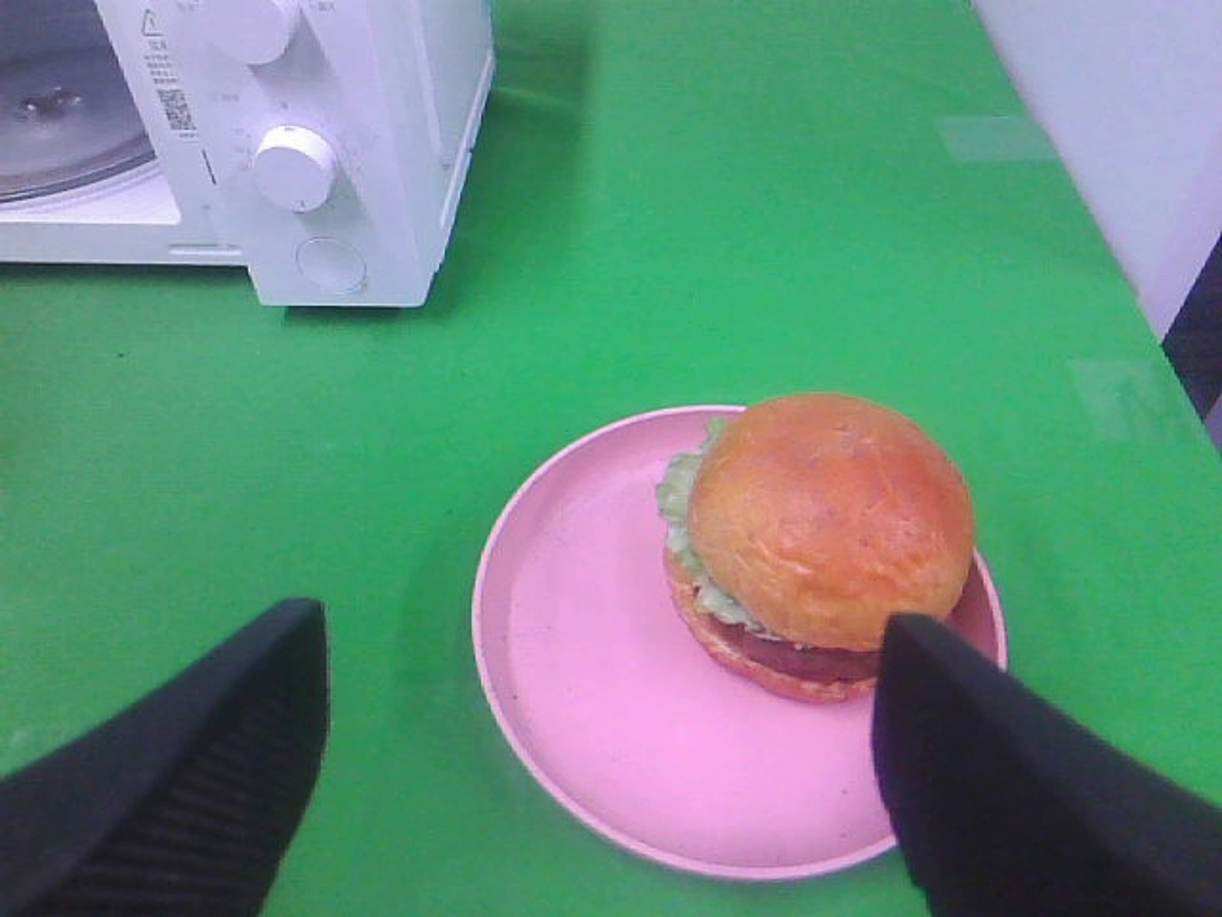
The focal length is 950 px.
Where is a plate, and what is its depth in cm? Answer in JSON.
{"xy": [575, 669], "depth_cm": 37.9}
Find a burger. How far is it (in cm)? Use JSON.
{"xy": [823, 541], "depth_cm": 31.7}
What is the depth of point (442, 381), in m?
0.499
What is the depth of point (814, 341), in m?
0.513
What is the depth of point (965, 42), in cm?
74.0
